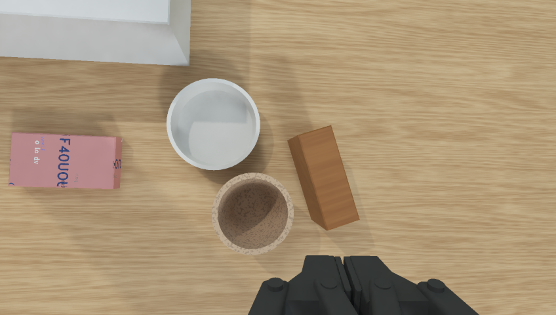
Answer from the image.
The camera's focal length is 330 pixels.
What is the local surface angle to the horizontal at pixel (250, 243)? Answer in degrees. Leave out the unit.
84
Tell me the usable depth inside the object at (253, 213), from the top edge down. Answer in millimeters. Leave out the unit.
43
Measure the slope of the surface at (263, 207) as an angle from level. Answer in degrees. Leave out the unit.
1
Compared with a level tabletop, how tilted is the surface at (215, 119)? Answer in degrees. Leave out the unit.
0
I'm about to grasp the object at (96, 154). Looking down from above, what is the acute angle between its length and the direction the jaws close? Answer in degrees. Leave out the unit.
2
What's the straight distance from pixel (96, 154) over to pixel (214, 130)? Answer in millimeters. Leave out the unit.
82
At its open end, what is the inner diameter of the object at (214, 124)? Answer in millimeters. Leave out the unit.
59
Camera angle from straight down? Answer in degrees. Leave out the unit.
7
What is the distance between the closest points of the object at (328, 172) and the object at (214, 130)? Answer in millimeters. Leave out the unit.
23
